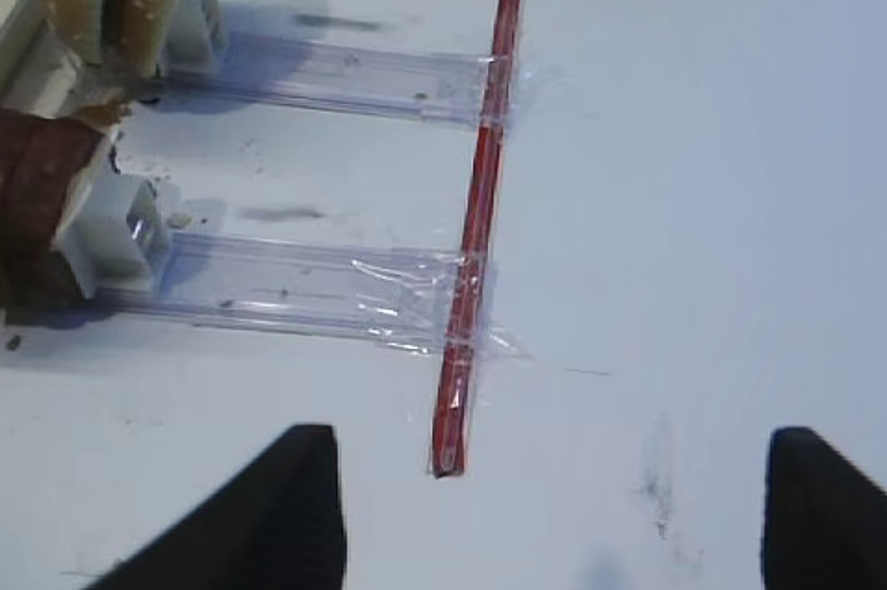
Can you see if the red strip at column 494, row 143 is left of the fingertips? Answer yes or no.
yes

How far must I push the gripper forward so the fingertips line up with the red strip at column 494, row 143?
25.3 cm

